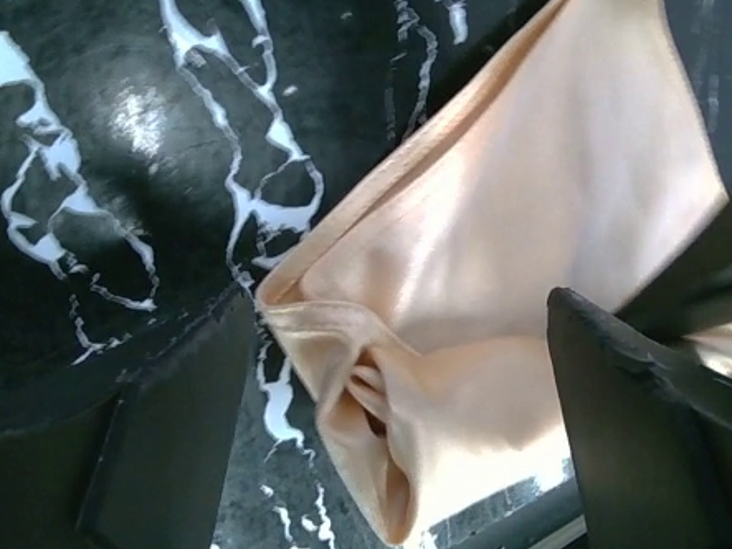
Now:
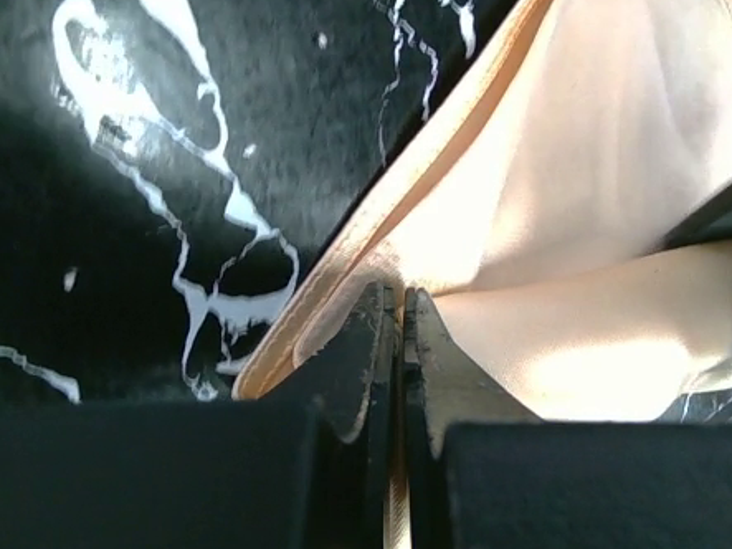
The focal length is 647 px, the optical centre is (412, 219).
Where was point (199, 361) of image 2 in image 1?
[241, 251]
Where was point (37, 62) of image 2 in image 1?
[149, 5]
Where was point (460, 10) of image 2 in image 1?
[452, 6]
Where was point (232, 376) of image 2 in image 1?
[264, 270]
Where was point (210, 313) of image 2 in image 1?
[252, 213]
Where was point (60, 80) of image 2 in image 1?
[163, 19]
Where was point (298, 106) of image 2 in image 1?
[327, 62]
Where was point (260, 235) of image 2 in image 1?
[293, 158]
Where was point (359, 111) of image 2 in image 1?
[373, 72]
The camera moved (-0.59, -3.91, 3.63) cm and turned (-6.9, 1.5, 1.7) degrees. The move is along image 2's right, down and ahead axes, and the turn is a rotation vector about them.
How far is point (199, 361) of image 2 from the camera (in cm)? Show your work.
Match in image 1: (241, 251)
Lens distortion: small
Without the rotation = (241, 251) rotated by (6.9, -1.5, -1.7) degrees = (222, 178)
Shift in y = 178 - 361 = -183 px
Pixels from centre = 178 - 219 = -41 px
Depth = (focal length × move down - pixels from centre × move ahead) / shift = (647 × (-3.91) - (-41) × 3.63) / (-183) = (-2529.77 - (-148.83)) / (-183) = -2380.94 / (-183) = 13.0 cm
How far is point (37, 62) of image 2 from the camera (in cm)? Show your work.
Match in image 1: (149, 5)
Lens distortion: small
Without the rotation = (149, 5) rotated by (6.9, -1.5, -1.7) degrees = (108, -80)
Shift in y = -80 - 62 = -142 px
Pixels from centre = -80 - 219 = -299 px
Depth = (focal length × move down - pixels from centre × move ahead) / shift = (647 × (-3.91) - (-299) × 3.63) / (-142) = (-2529.77 - (-1085.37)) / (-142) = -1444.4 / (-142) = 10.2 cm
